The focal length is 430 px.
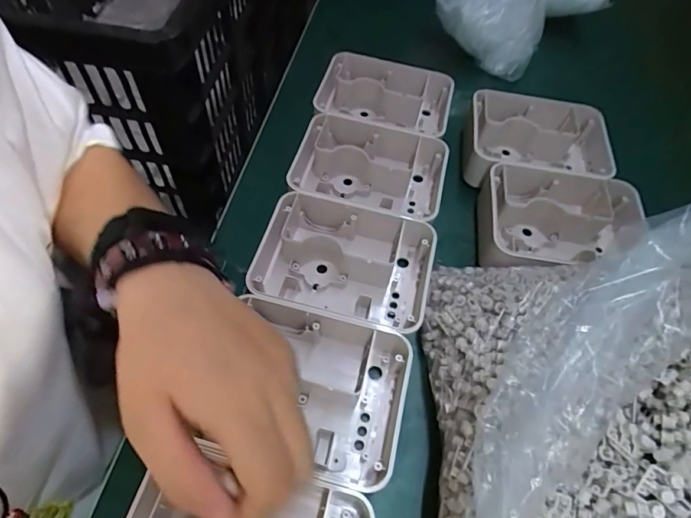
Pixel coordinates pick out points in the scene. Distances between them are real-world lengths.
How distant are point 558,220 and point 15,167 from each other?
1.249 feet

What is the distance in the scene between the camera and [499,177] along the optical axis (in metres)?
0.378

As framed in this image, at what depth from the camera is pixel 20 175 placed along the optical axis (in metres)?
0.228

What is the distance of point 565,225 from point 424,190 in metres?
0.125

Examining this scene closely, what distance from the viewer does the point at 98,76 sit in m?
0.411

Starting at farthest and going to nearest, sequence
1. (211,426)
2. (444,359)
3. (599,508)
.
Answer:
(444,359)
(599,508)
(211,426)

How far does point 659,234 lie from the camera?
0.236m

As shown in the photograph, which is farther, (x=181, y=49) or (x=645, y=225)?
(x=181, y=49)

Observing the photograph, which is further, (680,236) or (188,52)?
(188,52)

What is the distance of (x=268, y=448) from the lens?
0.168 metres

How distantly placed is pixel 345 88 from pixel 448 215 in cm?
16.3

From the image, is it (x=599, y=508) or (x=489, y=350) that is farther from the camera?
(x=489, y=350)

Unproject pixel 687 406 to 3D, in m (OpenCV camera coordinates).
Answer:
(0.194, 0.084, 0.245)

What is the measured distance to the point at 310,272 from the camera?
1.156 feet

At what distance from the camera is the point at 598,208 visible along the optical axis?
0.389m

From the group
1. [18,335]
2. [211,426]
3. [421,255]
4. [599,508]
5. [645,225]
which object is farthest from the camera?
[421,255]

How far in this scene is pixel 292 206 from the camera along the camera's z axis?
34.3cm

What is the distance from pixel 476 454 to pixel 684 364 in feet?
0.442

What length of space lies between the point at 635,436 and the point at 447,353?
10.9 cm

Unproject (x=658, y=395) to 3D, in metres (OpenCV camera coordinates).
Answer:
(0.182, 0.079, 0.250)

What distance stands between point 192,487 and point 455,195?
345mm

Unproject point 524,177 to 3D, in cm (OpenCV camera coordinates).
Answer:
(16.0, -7.3, 38.5)

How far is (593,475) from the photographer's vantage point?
0.736ft
